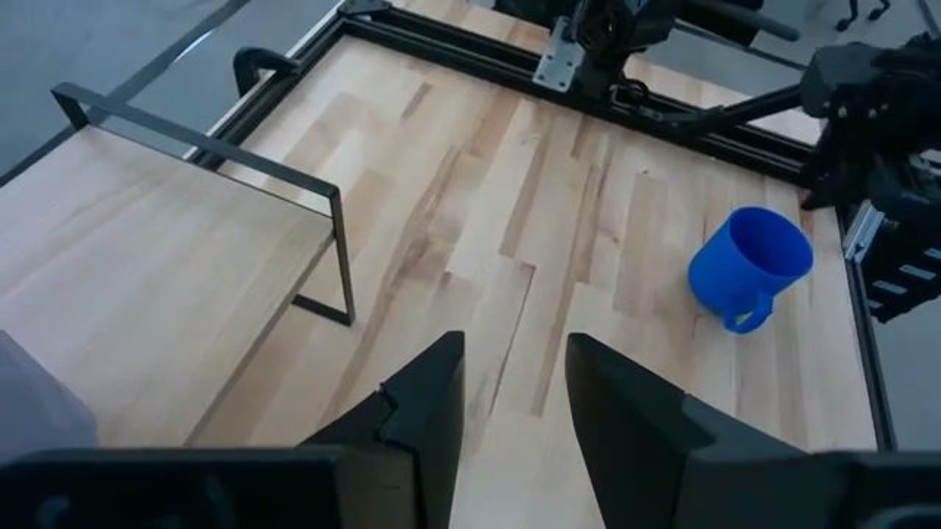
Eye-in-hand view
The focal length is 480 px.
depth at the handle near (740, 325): 46.8 cm
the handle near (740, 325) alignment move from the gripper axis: 25.2 cm right / 15.7 cm down
